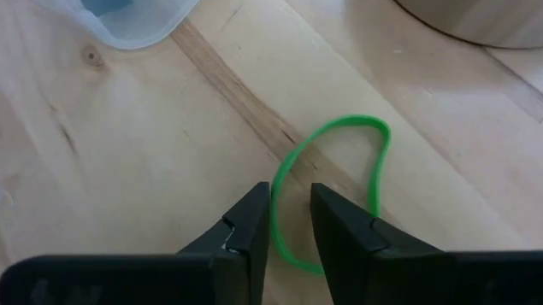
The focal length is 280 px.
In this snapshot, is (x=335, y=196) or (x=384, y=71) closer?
(x=335, y=196)

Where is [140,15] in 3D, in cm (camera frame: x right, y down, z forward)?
(-6.3, -6.6, 13.2)

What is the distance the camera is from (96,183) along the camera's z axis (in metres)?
0.11

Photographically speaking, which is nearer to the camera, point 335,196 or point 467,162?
point 335,196

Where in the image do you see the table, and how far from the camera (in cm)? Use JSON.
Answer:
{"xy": [126, 161], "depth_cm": 11.6}

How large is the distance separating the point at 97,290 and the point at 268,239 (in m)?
0.06

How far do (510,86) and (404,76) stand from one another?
0.153 feet

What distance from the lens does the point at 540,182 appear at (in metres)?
0.11

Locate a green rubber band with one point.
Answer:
(340, 183)

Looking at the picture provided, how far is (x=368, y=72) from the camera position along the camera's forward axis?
0.13 meters

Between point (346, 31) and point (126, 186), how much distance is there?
121mm

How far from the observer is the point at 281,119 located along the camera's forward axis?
0.12 m

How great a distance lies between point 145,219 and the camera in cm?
10.9

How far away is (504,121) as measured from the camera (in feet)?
0.39

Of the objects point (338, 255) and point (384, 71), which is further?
point (384, 71)

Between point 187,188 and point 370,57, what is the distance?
0.10 meters

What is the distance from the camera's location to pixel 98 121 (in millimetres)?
121

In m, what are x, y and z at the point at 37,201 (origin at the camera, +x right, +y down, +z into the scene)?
(-0.095, 0.020, 0.112)

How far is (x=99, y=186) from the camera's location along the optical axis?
0.371 ft
